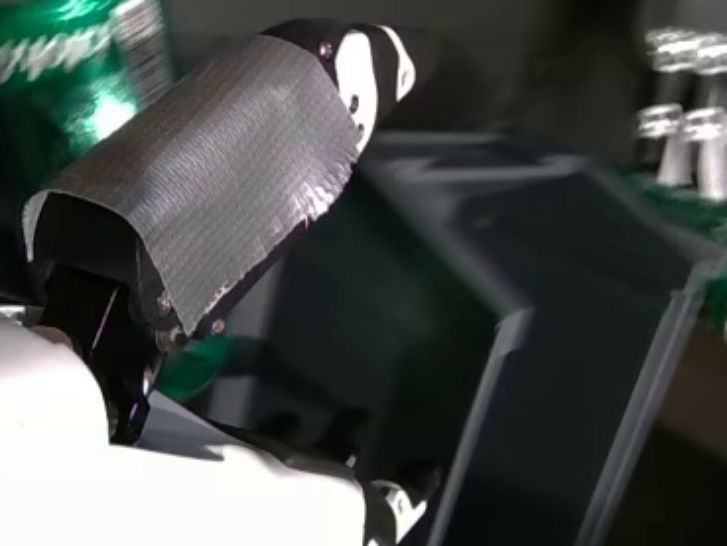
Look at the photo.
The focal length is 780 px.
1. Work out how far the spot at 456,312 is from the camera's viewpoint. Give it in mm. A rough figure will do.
215 millimeters
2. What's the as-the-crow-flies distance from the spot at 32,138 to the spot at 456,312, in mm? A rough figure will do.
120 millimeters
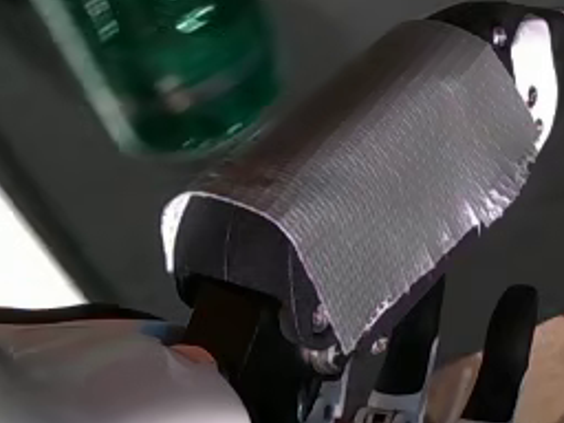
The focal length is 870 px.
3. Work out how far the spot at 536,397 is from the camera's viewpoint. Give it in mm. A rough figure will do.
2029 millimeters
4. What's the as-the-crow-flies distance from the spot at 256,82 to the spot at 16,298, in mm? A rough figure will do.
140 millimeters
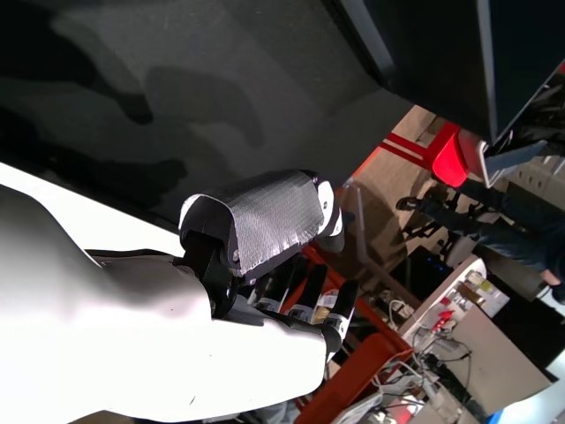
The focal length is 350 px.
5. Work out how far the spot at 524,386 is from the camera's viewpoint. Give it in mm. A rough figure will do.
1150 millimeters
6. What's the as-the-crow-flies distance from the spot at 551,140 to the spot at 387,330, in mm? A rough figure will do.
770 millimeters
